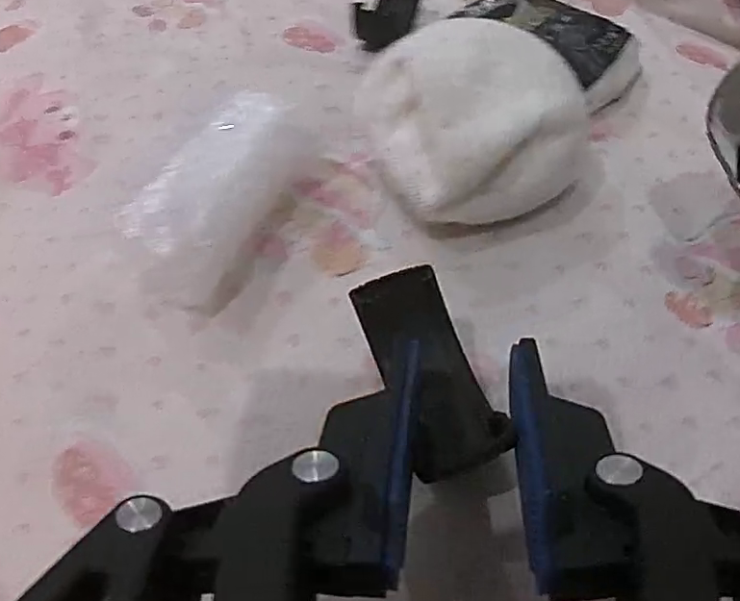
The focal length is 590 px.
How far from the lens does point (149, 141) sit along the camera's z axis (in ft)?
0.649

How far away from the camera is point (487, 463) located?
129mm

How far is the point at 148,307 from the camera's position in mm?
156

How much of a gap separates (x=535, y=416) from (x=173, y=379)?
0.298 feet

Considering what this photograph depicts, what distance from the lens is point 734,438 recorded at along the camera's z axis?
126 millimetres

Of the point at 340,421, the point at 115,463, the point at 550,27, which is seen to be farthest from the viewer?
the point at 550,27

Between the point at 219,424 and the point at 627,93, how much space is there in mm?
193

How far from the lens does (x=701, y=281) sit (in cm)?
15.8

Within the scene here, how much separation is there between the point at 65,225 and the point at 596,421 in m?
0.165

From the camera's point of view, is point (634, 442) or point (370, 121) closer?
point (634, 442)

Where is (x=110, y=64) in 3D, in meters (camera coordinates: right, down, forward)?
(-0.118, -0.097, 0.228)

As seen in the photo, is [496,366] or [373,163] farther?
[373,163]

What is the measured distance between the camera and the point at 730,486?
0.118 metres

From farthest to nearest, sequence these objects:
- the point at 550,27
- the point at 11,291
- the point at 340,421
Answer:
1. the point at 550,27
2. the point at 11,291
3. the point at 340,421

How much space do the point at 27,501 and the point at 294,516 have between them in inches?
3.64

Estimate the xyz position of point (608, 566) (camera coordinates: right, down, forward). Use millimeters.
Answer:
(29, 36, 68)

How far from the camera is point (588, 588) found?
0.070m

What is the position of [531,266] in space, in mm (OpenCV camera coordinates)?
(46, -9, 164)

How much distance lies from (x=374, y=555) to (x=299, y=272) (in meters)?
0.102

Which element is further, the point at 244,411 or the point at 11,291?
the point at 11,291

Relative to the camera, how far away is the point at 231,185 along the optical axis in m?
0.150

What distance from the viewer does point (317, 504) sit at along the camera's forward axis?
0.259 feet

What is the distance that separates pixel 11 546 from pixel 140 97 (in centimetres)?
17.0
